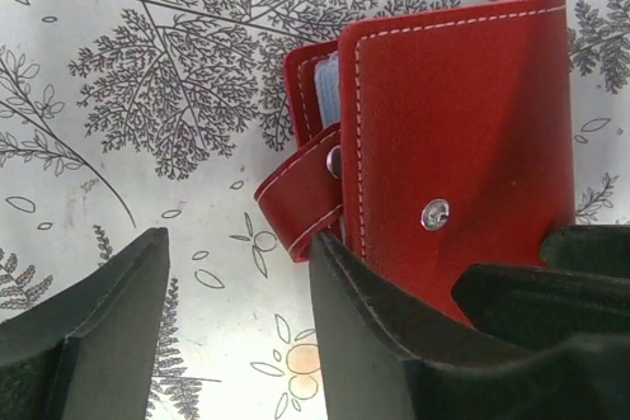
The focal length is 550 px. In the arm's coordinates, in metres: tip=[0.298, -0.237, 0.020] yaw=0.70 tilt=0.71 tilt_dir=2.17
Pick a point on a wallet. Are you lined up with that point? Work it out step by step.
Wallet: pixel (426, 170)
Spot straight below the gripper: (236, 226)
Offset right in the image: about 0.046 m
Offset up in the image: about 0.021 m
Image right, in the arm's axes = (cos(yaw), sin(yaw)) = (cos(0.70), sin(0.70)) = (0.765, 0.644)
Image up, in the arm's axes = (-sin(yaw), cos(yaw)) = (-0.644, 0.765)
Move = offset right * image right + offset up * image up = 0.046 * (0.765, 0.644) + 0.021 * (-0.644, 0.765) = (0.022, 0.046) m
Target = tip + move = (0.298, -0.237) + (0.022, 0.046) = (0.320, -0.191) m
Length of the move = sqrt(0.022^2 + 0.046^2) = 0.051 m
Lined up (within 0.02 m)? 0.051 >= 0.02, so no
